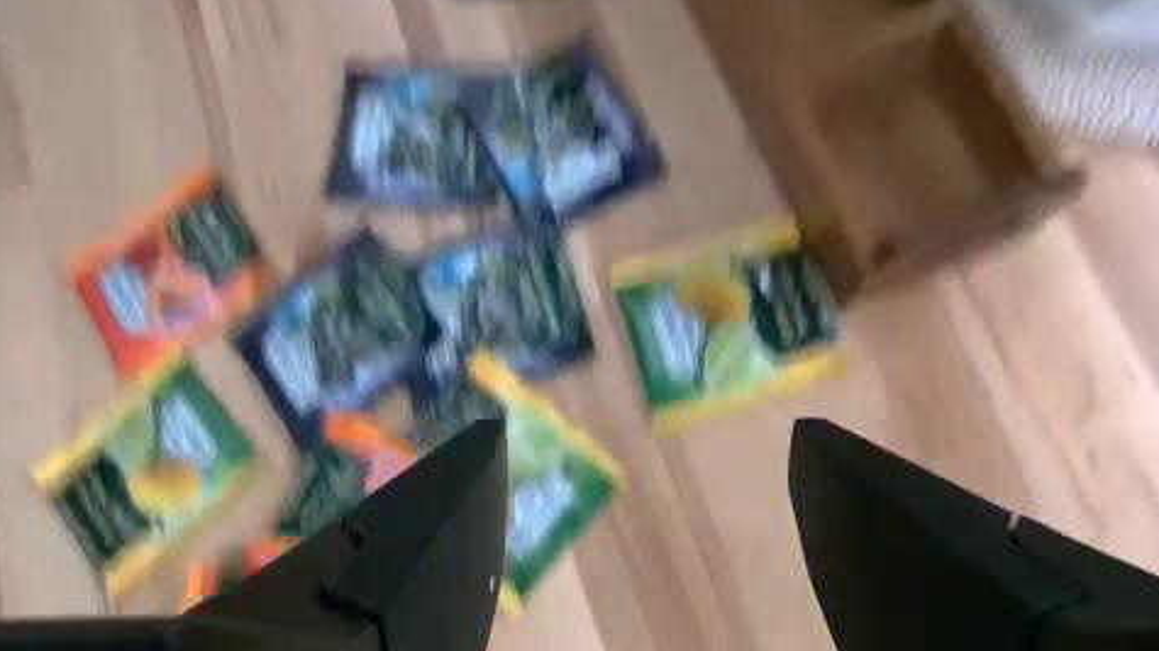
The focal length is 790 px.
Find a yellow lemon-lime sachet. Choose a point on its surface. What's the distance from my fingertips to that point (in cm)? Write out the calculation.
Where the fingertips would meet: at (667, 451), depth ≈ 10.9 cm
Yellow lemon-lime sachet: at (728, 301), depth ≈ 30.4 cm
Ahead = object depth - fingertip depth = 30.4 - 10.9 = 19.5 cm
Right of the fingertips ≈ 4.3 cm
Down from the fingertips ≈ -2.5 cm
Distance = sqrt(ahead^2 + right^2 + down^2) = sqrt(19.5^2 + 4.3^2 + (-2.5)^2) = 20.1 cm
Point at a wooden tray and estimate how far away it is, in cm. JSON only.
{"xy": [911, 162], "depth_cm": 30.6}
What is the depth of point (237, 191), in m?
0.34
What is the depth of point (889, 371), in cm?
29.5
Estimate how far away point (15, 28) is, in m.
0.38
